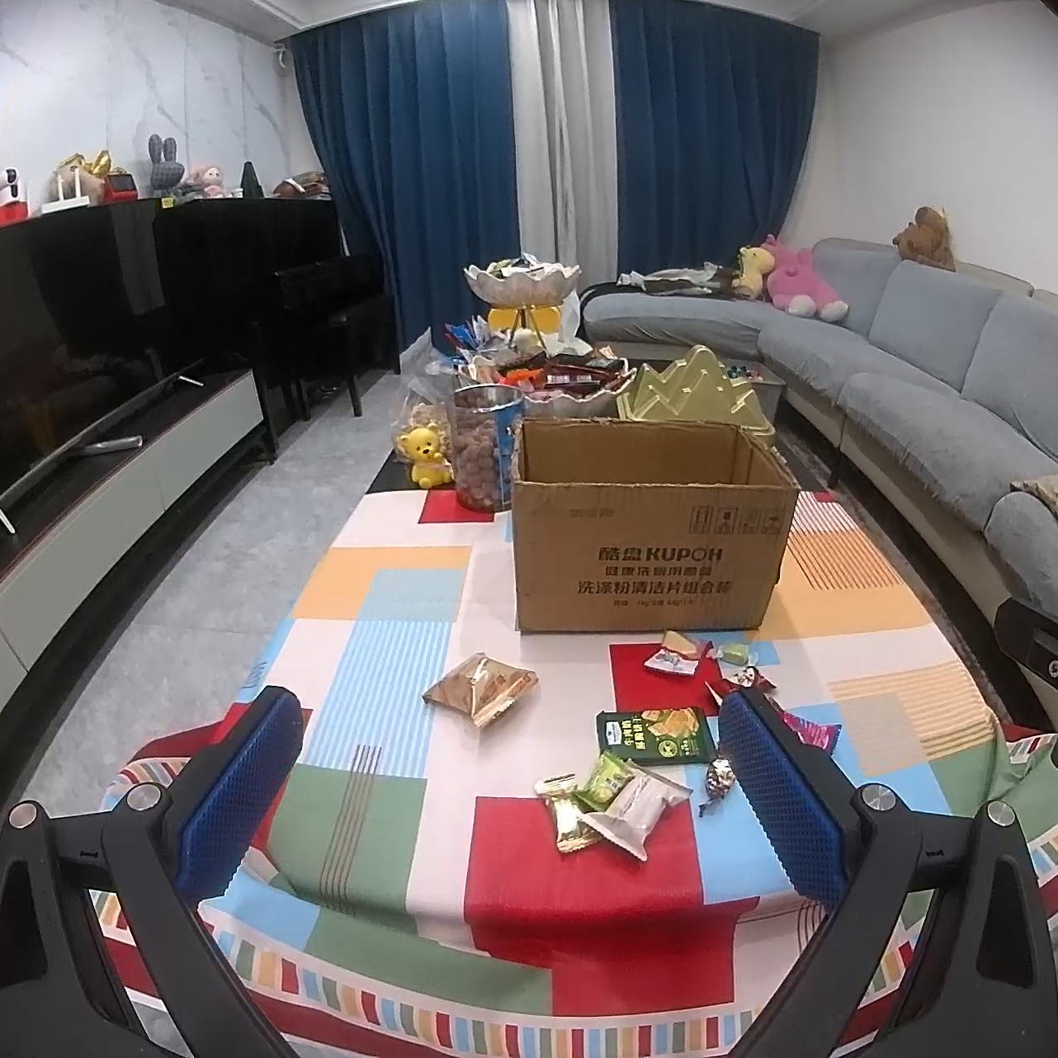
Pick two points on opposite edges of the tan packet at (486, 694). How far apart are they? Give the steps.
True size ≈ 5.2 cm
Edges: (459, 663), (503, 713)
Size in the image = √((503 - 459)² + (713 - 663)²) = 67 px
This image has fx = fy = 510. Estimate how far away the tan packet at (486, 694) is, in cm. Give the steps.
Depth = focal length · true size / size in the image = 510 · 5.2 / 67 = 39.6 cm
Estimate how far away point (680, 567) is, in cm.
40.0
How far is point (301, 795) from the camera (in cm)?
32.6
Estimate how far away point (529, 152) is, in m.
2.122
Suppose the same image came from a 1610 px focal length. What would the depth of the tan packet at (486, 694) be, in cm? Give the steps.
Depth = focal length · true size / size in the image = 1610 · 5.2 / 67 = 125.0 cm
